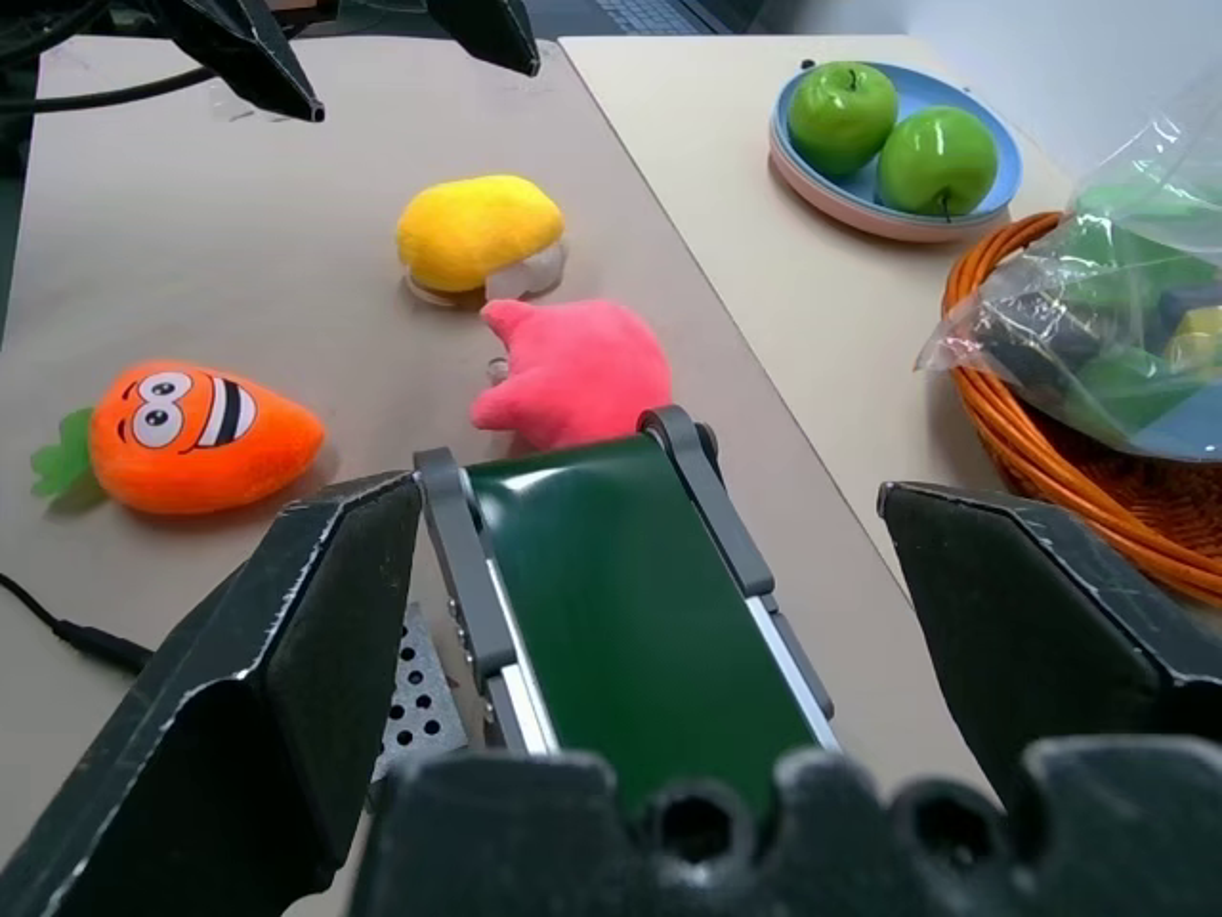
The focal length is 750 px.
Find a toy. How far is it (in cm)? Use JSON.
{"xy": [587, 363], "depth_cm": 35.5}
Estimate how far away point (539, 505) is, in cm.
28.1
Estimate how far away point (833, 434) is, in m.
0.422
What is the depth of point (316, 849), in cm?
6.6
